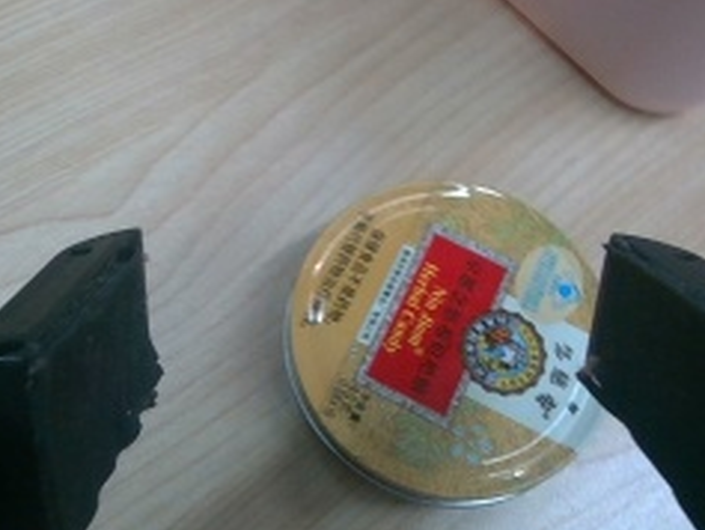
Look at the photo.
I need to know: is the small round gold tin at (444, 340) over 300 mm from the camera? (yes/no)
No.
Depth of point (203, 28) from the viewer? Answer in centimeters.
Point (203, 28) has a depth from the camera of 19.3 cm.
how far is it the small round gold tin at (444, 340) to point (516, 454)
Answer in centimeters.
Measured in 3D, the distance from the small round gold tin at (444, 340) to point (516, 454) is 2.6 cm.
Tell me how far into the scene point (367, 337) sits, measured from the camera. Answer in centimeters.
The distance between the lens and point (367, 337) is 13.8 cm.
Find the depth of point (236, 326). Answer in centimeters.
Measured from the camera, point (236, 326) is 16.1 cm away.
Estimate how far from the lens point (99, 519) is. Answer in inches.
The distance between the lens and point (99, 519) is 5.6 in.
